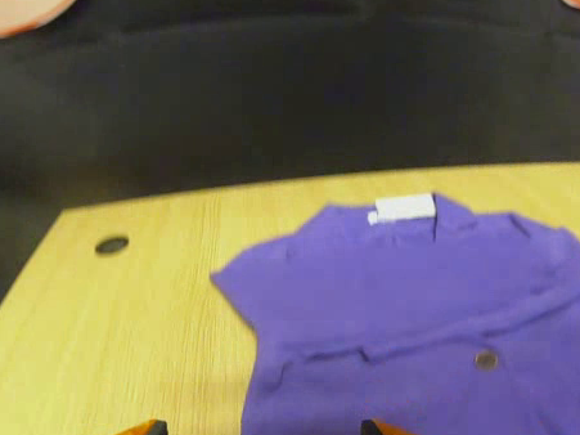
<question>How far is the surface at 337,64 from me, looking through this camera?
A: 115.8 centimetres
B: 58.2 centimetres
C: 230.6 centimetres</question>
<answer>B</answer>
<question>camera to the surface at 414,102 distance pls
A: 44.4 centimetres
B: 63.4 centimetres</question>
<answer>B</answer>
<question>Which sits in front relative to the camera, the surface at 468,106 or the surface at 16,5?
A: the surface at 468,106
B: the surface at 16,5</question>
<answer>B</answer>
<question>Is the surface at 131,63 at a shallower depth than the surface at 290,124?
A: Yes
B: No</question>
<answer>A</answer>
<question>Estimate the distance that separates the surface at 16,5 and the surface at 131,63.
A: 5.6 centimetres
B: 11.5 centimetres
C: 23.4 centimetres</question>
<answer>C</answer>
